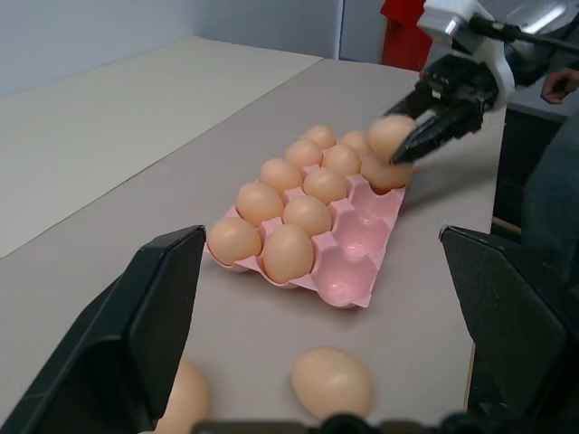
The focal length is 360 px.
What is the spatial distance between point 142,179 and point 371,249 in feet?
0.862

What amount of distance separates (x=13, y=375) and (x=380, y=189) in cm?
31.4

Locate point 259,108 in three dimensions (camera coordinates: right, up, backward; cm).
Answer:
(-4.9, 17.3, -55.4)

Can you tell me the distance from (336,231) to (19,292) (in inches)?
9.93

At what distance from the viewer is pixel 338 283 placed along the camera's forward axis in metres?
0.270

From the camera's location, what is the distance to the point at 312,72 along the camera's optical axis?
696 mm

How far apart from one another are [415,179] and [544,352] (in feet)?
1.165

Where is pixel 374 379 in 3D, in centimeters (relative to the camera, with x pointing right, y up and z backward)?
(5.2, -9.9, -21.8)

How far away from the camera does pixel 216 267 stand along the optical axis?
0.297 m

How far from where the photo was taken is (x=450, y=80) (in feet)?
0.992

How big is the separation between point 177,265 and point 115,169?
382 millimetres

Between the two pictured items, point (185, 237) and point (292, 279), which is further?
point (292, 279)

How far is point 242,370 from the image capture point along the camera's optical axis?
0.224m

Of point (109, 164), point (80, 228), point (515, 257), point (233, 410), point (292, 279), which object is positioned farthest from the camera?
point (109, 164)

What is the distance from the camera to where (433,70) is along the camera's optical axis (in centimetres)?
32.3

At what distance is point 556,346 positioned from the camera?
6.1 centimetres

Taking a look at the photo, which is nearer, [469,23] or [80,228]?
[469,23]

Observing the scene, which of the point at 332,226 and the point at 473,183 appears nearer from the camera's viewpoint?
the point at 332,226

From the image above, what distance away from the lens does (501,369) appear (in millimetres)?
76

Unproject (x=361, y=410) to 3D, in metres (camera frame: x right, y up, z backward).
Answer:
(0.038, -0.102, -0.187)

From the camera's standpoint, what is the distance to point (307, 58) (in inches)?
30.63

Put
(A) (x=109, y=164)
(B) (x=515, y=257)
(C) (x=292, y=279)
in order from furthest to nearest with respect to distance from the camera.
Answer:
(A) (x=109, y=164) > (C) (x=292, y=279) > (B) (x=515, y=257)

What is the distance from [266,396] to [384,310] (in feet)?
0.341
